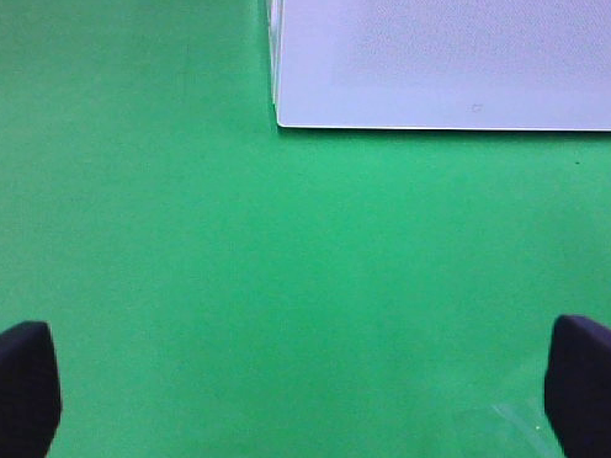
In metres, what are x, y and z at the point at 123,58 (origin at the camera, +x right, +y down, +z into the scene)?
(-0.177, -0.167, 0.590)

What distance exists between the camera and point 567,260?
1.491ft

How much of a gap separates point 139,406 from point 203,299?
81 mm

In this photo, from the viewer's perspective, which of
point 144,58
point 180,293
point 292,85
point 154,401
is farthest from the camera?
point 144,58

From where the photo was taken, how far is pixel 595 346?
10.6 cm

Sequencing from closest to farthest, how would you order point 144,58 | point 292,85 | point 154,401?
point 154,401 → point 292,85 → point 144,58

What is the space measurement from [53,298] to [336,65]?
0.27 meters

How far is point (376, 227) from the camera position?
0.47 metres

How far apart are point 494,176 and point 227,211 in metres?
0.22

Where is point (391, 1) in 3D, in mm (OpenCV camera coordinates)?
(61, -163, 432)

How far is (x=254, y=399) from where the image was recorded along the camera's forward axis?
0.38 m

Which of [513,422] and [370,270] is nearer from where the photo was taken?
[513,422]

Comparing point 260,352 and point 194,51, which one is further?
point 194,51

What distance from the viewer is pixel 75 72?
57.3 cm

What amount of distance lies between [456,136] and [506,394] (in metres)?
0.24

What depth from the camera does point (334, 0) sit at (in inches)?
16.88

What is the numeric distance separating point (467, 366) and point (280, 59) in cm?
26.2

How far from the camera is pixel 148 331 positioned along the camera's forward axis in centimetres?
40.1

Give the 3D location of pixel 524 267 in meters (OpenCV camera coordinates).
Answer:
(0.160, 0.028, 0.449)

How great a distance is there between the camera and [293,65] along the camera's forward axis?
46.6 cm

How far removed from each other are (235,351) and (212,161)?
6.94 inches

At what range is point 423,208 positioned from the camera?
481 mm

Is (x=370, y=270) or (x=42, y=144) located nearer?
(x=370, y=270)
